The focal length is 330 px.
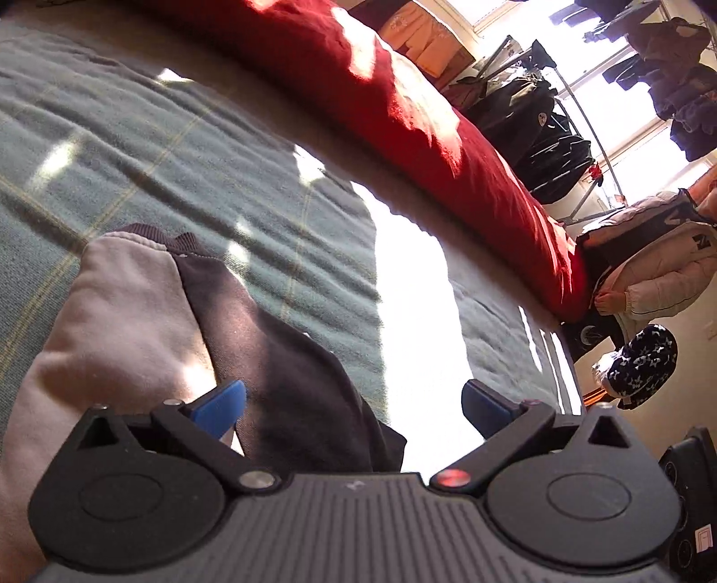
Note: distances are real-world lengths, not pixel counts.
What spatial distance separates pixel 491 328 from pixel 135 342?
0.529m

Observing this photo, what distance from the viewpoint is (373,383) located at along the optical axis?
287mm

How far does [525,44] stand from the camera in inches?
59.39

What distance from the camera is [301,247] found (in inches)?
12.26

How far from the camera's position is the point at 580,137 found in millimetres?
1506

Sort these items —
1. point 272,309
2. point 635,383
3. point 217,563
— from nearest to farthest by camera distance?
point 217,563
point 272,309
point 635,383

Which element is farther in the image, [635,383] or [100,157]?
[635,383]

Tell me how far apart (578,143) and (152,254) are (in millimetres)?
2172

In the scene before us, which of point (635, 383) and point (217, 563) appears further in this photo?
point (635, 383)

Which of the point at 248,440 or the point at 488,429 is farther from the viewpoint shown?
the point at 248,440

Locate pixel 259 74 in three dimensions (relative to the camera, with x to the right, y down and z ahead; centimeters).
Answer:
(-15.7, -37.2, 43.7)

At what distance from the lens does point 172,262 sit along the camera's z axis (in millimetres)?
157

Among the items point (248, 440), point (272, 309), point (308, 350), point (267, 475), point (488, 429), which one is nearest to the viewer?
point (267, 475)

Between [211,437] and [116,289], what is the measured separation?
0.098m

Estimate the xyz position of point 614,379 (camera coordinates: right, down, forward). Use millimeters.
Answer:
(1102, 328, 1083)

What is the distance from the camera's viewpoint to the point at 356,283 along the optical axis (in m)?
0.344

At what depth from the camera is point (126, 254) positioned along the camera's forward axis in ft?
0.447

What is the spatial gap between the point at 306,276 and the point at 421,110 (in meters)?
0.455

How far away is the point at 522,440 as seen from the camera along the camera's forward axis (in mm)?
69

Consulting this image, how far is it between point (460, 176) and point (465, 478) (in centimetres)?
63.2

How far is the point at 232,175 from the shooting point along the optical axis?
0.960 ft

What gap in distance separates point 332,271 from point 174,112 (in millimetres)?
244

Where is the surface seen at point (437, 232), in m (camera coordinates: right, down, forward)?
(0.146, -0.124, 0.577)
